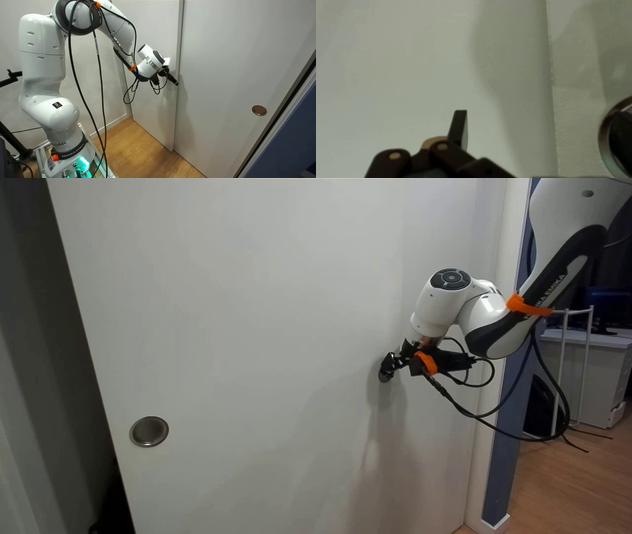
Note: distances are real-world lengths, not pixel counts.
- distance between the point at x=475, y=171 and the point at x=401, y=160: 3 centimetres
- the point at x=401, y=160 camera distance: 11 centimetres
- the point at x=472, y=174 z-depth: 9 centimetres
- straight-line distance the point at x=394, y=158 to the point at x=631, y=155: 12 centimetres
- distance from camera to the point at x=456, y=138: 13 centimetres
